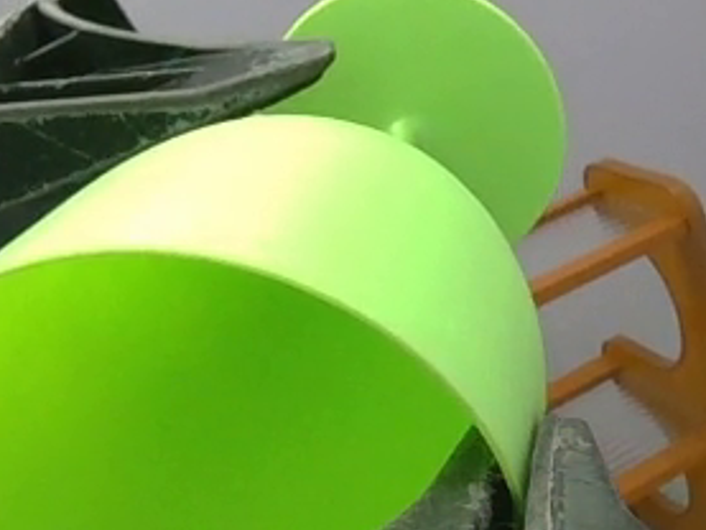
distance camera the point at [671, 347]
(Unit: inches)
29.5 inches, roughly.

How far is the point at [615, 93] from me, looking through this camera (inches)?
Depth: 31.1 inches.

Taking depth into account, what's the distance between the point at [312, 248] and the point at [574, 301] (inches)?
That's roughly 25.8 inches.

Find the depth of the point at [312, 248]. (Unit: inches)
4.8 inches from the camera.

